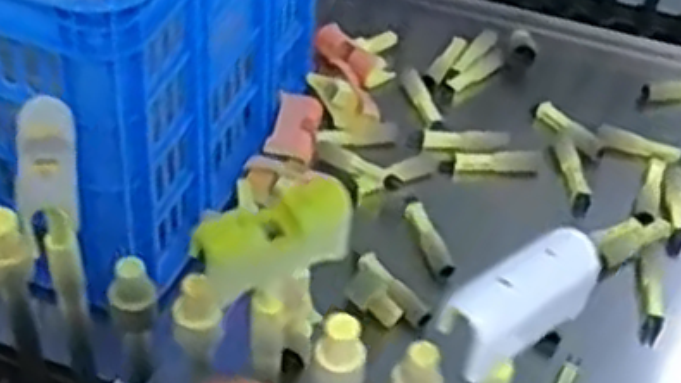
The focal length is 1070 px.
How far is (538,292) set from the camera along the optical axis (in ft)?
1.532

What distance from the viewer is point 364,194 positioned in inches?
34.11

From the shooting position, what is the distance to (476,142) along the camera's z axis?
0.915m

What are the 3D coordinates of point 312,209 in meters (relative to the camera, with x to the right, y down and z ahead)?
(-0.013, 0.009, 0.497)

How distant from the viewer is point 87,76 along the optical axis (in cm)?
63.2

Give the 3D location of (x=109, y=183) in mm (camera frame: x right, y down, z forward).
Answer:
(-146, -5, 670)

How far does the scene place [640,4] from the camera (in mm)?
1036

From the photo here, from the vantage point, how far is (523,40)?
1000mm

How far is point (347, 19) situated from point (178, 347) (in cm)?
61.2

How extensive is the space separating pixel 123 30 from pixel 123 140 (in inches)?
3.24

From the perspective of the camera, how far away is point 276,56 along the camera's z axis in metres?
0.881

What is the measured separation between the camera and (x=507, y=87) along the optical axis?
1022 millimetres

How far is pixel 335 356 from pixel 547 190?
1.329 ft

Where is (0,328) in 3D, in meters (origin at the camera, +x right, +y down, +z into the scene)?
(-0.218, 0.088, 0.671)

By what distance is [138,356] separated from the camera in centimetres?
59.1
